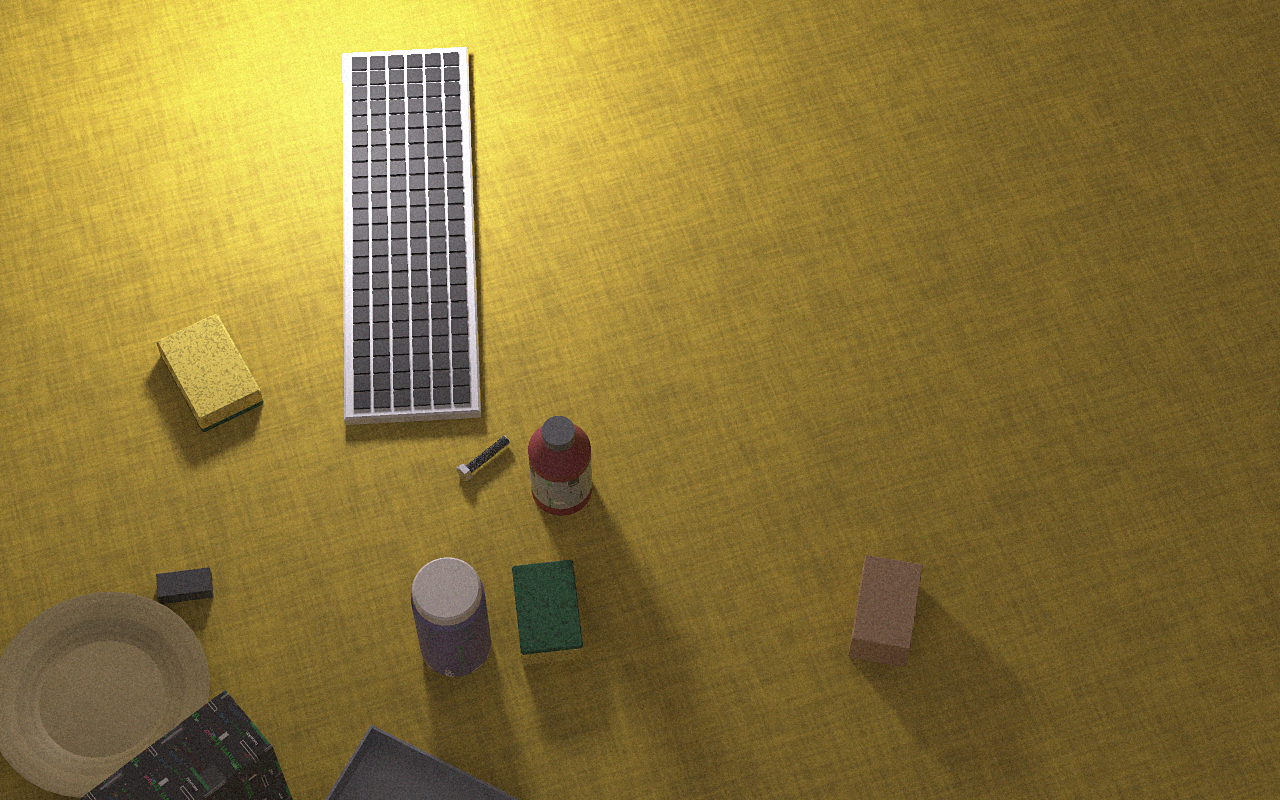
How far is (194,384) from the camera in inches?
89.32

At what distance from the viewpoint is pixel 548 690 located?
2.147 m

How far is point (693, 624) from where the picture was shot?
2178 mm

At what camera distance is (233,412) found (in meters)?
2.271

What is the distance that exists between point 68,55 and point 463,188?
45.6cm

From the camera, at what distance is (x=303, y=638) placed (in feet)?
7.124

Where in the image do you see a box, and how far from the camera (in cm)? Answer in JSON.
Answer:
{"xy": [885, 611], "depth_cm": 213.7}

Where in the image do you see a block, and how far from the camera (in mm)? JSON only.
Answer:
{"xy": [184, 585], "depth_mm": 2179}

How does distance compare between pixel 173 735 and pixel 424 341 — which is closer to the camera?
pixel 173 735

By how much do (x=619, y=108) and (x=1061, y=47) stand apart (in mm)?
469

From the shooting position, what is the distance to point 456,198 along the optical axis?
238.2 cm

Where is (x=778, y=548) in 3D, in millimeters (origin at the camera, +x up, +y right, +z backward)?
(-138, 129, -2215)

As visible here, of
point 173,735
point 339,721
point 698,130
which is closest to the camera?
point 173,735

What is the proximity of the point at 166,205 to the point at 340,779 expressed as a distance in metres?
0.654

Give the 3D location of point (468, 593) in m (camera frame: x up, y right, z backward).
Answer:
(-0.167, -0.148, -2.052)

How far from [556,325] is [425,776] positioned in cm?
47.7

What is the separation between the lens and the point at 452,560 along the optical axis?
206.7cm

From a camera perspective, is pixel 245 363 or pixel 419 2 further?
pixel 419 2

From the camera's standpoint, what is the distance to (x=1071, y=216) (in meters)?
2.393
